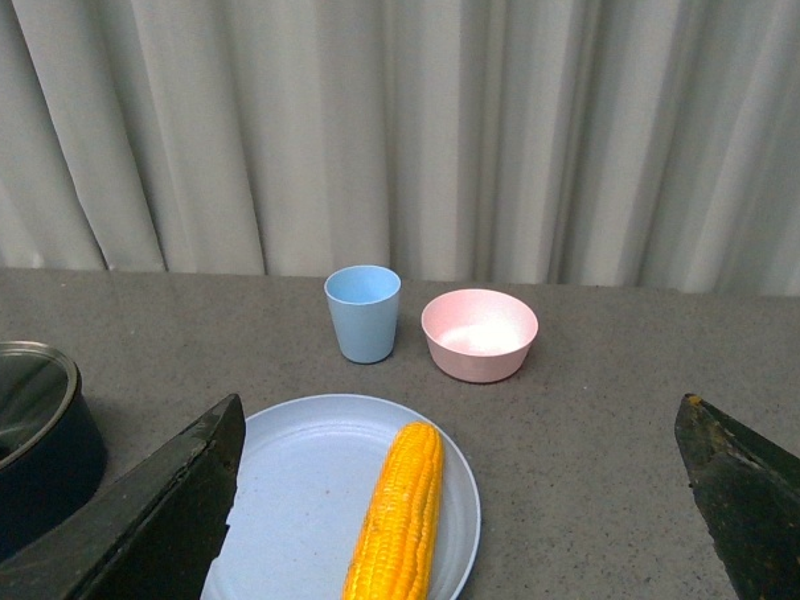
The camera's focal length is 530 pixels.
how much up/down does the arm need to go, in the tool frame, to face the corn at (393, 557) straight on
I need it in metres.

0.227 m down.

What's the approach distance from the fingertips to the corn? I need it in metres.

0.116 m.

Should the hand be moved left or right to match up with the corn?

Left.

